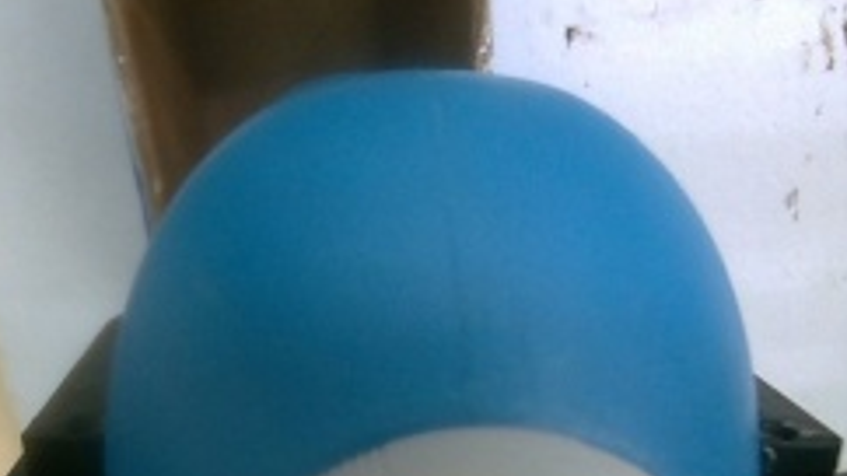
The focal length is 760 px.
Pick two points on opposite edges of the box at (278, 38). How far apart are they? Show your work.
Actual size ≈ 9.9 cm
Endpoints: (120, 65), (486, 4)
Size in the image = √((486 − 120)² + (65 − 4)²) = 371 px
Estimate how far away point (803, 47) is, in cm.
36.4
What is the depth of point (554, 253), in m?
0.078
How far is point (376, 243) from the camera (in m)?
0.078
